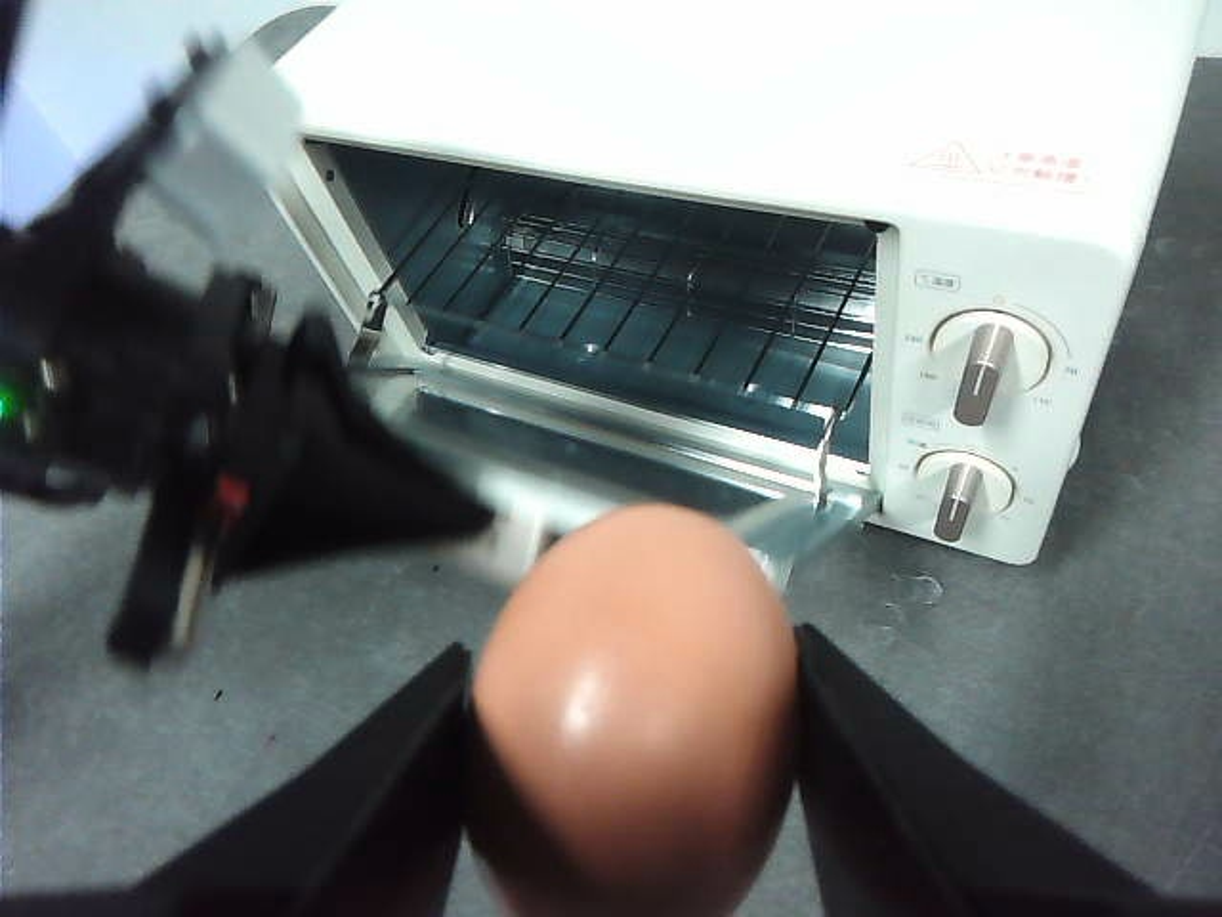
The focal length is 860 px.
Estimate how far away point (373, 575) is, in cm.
46.4
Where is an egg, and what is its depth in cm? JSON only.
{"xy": [634, 696], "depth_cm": 9.1}
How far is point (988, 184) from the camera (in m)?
0.252
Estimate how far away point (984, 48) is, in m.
0.291
